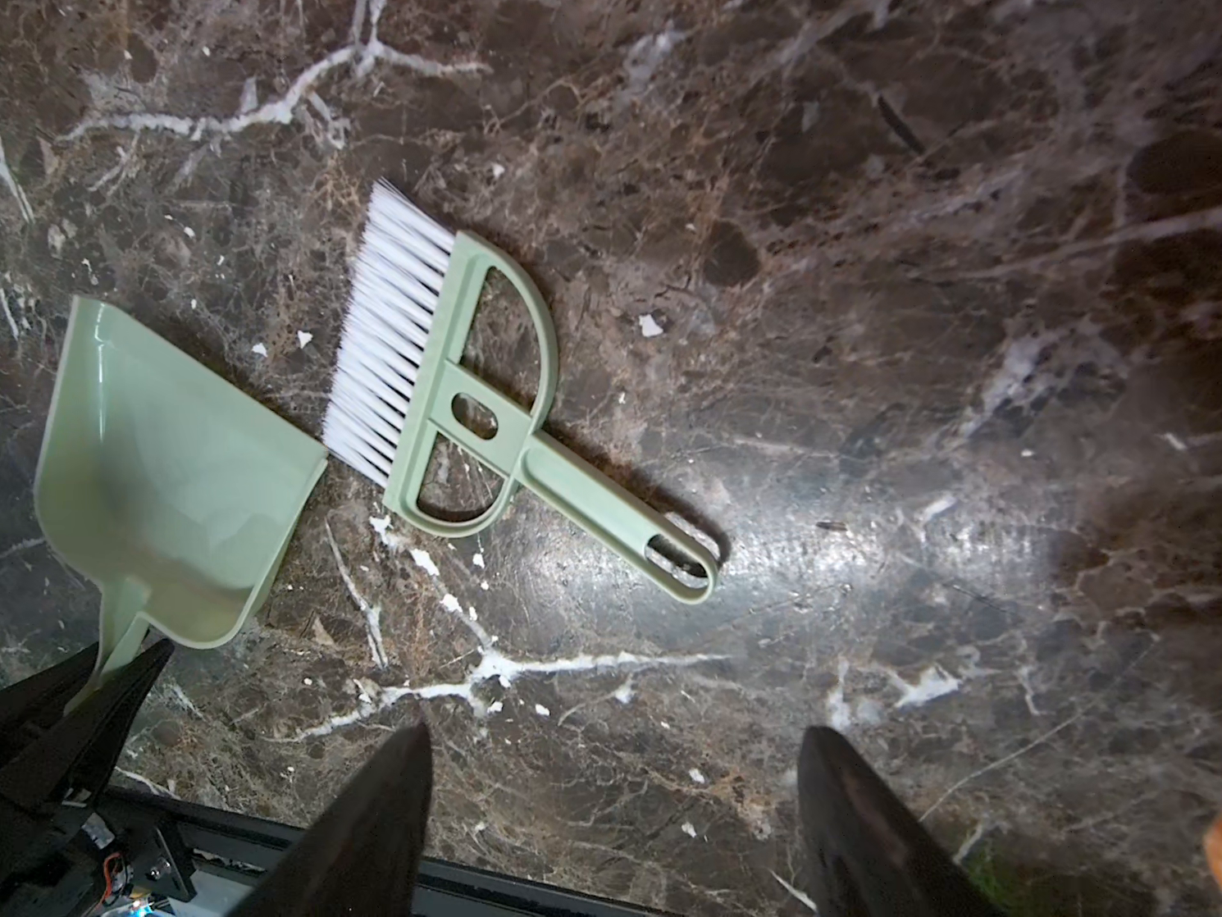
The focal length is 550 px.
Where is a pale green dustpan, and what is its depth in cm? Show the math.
Pixel: (176, 477)
Edge pixels: (36, 473), (272, 578)
Size in the image = √((272 - 36)² + (578 - 473)²) = 258 px
Real size ≈ 11.7 cm
Distance = focal length · real size / size in the image = 550 · 11.7 / 258 = 24.9 cm
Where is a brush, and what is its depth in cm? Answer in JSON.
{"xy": [406, 389], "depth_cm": 21.3}
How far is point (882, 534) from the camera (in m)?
0.163
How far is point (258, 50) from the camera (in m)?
0.200
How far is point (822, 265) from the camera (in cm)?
15.0
